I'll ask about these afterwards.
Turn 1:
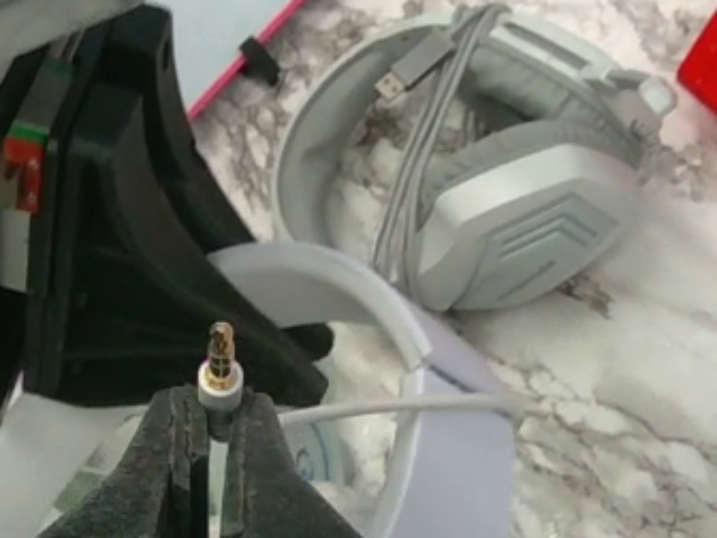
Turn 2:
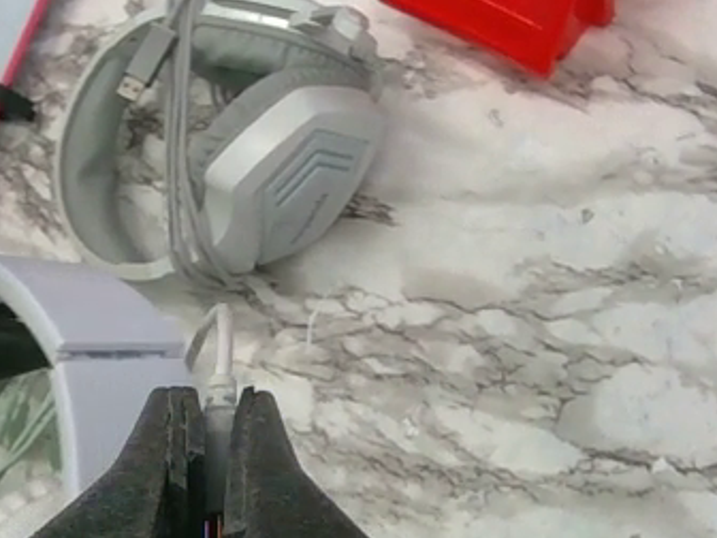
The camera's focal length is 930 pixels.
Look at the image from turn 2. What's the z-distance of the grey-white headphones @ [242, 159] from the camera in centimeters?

46.2

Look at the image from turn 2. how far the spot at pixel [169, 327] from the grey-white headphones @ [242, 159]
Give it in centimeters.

27.0

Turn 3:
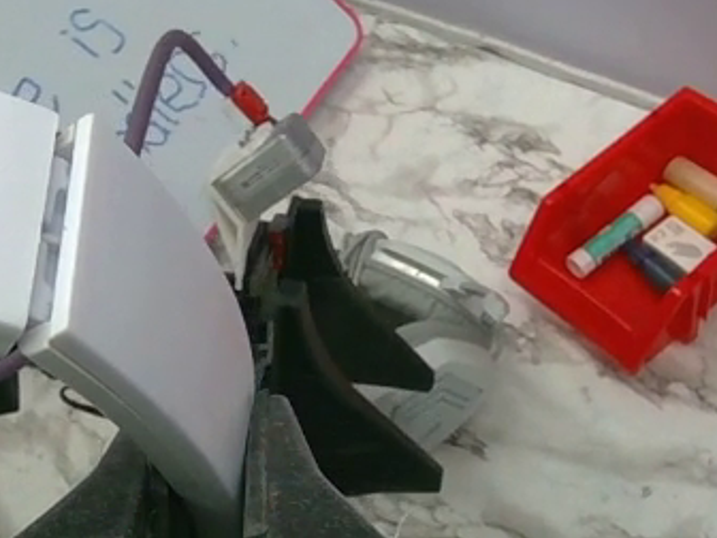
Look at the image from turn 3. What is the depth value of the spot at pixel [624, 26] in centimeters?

77.8

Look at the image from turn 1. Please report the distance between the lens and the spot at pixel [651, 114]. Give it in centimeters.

47.6

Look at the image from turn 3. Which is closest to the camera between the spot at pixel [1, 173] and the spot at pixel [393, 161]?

spot at pixel [1, 173]

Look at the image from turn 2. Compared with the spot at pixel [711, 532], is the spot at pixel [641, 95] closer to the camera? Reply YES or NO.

NO

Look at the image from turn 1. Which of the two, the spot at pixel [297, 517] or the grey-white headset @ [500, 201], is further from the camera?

grey-white headset @ [500, 201]

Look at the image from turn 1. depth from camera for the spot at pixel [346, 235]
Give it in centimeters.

56.5

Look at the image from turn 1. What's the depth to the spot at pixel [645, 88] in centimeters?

45.4

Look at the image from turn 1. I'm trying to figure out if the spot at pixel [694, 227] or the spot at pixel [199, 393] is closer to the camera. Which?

spot at pixel [199, 393]

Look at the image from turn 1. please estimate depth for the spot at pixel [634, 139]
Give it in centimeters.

47.5

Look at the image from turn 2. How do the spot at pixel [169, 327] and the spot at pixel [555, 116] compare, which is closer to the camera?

spot at pixel [169, 327]

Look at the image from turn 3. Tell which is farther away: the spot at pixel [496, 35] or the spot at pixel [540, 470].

spot at pixel [496, 35]

